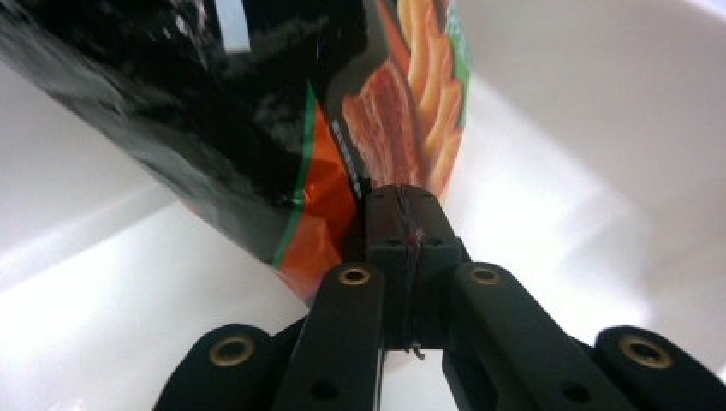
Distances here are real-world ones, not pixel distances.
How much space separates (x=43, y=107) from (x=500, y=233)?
0.260m

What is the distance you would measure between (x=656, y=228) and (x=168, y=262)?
21.7 centimetres

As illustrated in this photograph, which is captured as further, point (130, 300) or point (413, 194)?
point (130, 300)

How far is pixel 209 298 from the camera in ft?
0.513

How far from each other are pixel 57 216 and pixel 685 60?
0.345 m

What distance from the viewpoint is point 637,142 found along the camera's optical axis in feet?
0.612

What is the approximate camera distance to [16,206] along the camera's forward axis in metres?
0.179

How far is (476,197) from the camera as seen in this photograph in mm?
174

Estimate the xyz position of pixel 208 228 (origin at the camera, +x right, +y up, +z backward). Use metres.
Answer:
(-0.072, -0.011, -0.173)

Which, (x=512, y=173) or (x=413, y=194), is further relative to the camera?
(x=512, y=173)

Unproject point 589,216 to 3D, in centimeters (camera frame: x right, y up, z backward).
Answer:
(10.2, -0.5, -16.7)

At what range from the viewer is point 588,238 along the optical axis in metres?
0.162

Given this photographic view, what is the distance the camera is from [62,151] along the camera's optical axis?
19.6 cm

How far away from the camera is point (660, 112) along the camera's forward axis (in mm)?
196

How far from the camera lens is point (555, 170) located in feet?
0.588

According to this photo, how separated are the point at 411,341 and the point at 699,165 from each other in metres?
0.186

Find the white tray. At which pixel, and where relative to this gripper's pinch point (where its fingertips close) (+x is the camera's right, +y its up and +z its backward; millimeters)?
(600, 146), offset (110, 32, -74)
